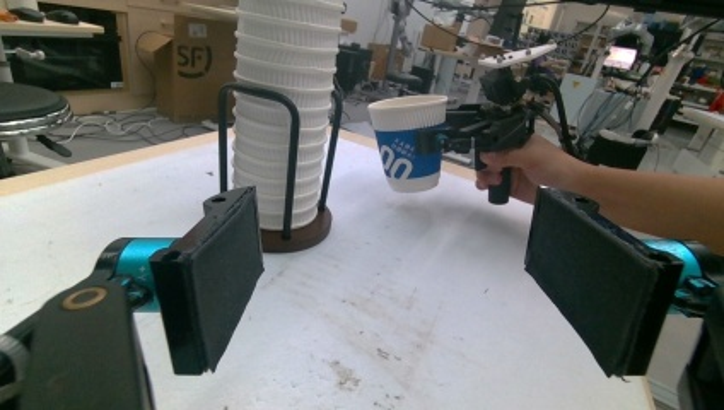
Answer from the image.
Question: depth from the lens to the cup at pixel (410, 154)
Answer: roughly 37.9 centimeters

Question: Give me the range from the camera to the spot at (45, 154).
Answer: roughly 163.0 centimeters

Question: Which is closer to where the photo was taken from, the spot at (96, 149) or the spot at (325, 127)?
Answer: the spot at (325, 127)

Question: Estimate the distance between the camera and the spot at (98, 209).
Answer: roughly 32.1 centimeters

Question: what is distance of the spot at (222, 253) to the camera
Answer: roughly 8.0 centimeters

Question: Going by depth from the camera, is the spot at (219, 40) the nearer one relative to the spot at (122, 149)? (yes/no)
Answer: no

